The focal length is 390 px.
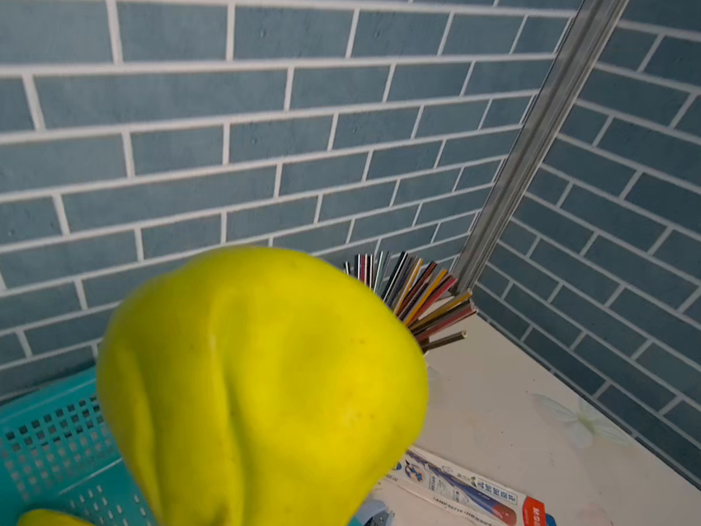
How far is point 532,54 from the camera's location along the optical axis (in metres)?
0.608

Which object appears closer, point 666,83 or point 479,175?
point 666,83

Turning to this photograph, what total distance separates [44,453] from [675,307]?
2.479 feet

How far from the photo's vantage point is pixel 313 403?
0.067 m

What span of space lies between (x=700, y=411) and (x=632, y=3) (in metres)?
0.473

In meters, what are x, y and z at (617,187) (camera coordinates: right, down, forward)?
(0.333, -0.082, 0.641)

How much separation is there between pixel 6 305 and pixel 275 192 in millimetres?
285

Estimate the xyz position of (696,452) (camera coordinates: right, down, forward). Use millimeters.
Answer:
(439, 239, 617)

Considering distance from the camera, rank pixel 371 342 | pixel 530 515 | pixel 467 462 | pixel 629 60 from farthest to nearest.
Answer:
pixel 629 60 → pixel 467 462 → pixel 530 515 → pixel 371 342

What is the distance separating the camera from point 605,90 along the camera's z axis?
637 mm

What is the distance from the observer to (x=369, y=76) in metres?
0.446

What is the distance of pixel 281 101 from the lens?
39.0 cm

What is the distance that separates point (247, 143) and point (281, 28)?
0.295 ft

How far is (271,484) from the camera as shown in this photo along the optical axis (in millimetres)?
61

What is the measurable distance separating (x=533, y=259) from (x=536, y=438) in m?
0.278

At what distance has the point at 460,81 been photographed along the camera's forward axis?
545mm

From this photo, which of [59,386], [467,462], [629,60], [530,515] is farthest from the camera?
[629,60]

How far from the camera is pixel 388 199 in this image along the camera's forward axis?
573mm

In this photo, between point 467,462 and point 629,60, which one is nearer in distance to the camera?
point 467,462

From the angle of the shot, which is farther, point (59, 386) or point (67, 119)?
point (59, 386)

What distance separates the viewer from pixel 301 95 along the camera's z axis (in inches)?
15.84

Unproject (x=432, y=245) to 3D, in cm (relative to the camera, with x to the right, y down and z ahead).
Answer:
(12.5, -1.9, 71.3)

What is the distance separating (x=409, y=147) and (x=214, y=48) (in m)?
0.284
